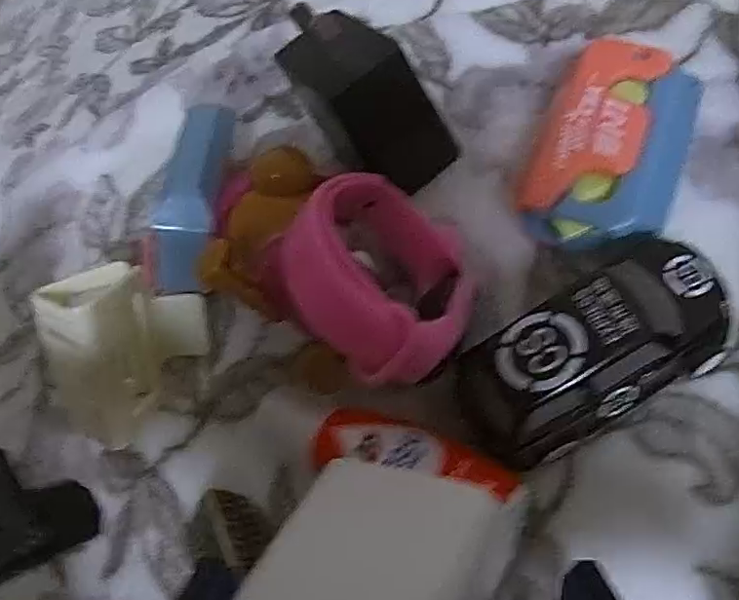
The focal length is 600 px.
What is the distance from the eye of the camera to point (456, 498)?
105mm

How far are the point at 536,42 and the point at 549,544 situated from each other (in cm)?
16.7

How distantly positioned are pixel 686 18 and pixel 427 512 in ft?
0.596

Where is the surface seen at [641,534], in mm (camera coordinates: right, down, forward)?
(64, 53, 122)

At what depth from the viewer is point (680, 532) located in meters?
0.118

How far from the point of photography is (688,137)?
0.493 ft

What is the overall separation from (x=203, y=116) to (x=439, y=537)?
162 mm

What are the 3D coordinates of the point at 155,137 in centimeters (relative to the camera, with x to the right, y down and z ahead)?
(-9.8, -7.8, 26.0)

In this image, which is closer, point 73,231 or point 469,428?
point 469,428

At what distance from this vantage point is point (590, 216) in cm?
14.3

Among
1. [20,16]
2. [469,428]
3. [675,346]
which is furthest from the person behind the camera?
[20,16]

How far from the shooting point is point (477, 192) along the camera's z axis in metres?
0.180

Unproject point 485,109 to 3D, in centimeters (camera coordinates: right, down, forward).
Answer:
(3.8, -6.5, 19.4)

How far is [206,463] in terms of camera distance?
176mm

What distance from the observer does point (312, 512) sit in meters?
0.109

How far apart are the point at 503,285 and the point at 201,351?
0.330ft

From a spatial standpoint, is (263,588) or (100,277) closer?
(263,588)

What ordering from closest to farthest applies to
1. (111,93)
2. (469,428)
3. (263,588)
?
(263,588)
(469,428)
(111,93)

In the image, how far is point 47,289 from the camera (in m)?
0.167

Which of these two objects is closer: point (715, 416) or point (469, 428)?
point (715, 416)

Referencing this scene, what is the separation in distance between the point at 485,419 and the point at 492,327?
0.034m

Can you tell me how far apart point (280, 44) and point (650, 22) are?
15.0 cm

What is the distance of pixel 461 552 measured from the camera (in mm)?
96
